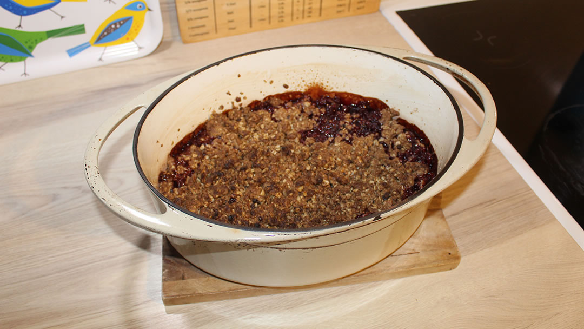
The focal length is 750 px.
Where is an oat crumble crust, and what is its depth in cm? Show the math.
Location: (299, 162)
Edge pixels: (161, 173), (432, 150)
Apparent span = √((432 - 161)² + (173 - 150)²) = 272 px
Actual span ≈ 25.9 cm
Distance = focal length × actual span / apparent span = 750 × 25.9 / 272 = 71.4 cm
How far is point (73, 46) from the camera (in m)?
0.875
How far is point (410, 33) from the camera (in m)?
0.938
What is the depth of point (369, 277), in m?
0.659
